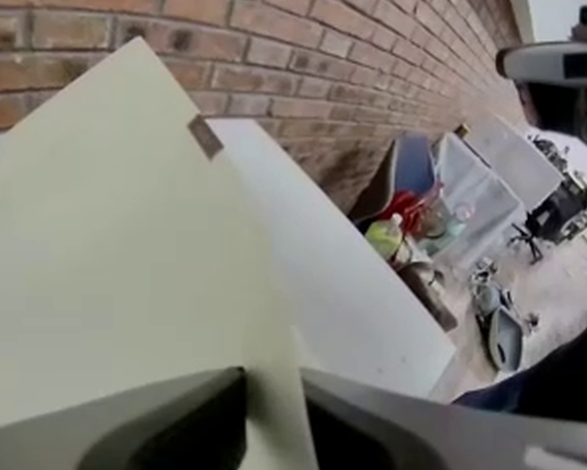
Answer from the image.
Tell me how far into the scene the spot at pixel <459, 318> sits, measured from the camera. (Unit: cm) 180.5 centimeters
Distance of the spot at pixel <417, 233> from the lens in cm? 112.2 centimeters
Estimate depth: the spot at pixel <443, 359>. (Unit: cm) 41.3 centimeters
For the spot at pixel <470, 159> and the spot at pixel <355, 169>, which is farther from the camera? the spot at pixel <470, 159>
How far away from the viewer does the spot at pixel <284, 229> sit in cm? 44.2 centimeters
